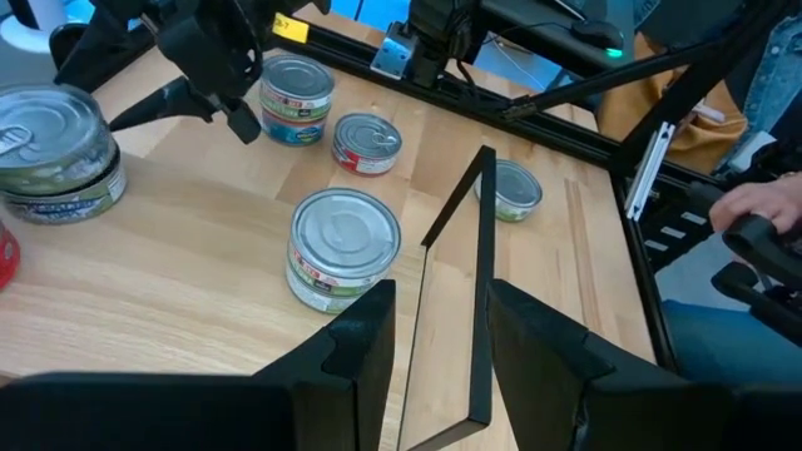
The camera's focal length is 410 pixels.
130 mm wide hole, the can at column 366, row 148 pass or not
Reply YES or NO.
YES.

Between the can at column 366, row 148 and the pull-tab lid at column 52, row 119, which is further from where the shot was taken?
The can.

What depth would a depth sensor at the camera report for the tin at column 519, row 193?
530 mm.

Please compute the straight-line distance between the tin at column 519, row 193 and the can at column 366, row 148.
206 mm.

